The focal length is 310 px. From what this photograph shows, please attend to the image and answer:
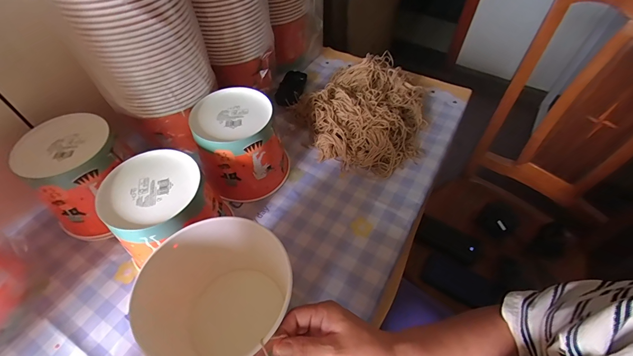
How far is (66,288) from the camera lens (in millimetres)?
466

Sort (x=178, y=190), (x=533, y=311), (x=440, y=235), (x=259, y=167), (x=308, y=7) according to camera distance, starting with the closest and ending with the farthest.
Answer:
1. (x=533, y=311)
2. (x=178, y=190)
3. (x=259, y=167)
4. (x=308, y=7)
5. (x=440, y=235)

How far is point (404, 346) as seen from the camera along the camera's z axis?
1.038ft

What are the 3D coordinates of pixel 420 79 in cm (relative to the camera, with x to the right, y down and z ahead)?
(25.8, -24.4, 76.9)

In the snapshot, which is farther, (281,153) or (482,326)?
(281,153)

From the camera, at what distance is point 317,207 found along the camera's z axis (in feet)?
1.78

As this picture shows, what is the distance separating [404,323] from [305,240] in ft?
0.74

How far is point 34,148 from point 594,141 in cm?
114.4

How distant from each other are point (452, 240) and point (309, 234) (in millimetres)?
463

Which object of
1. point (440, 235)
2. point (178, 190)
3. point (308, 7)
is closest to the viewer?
point (178, 190)

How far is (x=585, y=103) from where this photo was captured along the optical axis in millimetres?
720

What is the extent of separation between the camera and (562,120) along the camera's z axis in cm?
76.9

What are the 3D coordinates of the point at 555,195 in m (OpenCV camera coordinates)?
(0.670, 0.048, 0.873)

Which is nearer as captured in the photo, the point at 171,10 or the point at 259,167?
the point at 171,10

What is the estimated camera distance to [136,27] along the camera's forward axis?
0.39 m

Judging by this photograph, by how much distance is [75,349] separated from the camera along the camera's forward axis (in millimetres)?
415

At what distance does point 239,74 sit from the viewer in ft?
2.09

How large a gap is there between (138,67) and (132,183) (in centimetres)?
15.9

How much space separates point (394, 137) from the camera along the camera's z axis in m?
0.59

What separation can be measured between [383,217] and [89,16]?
48.8 cm

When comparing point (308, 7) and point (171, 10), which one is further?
point (308, 7)

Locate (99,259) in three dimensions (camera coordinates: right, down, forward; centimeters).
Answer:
(-34.6, 12.9, 49.4)

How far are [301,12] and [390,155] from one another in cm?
38.8
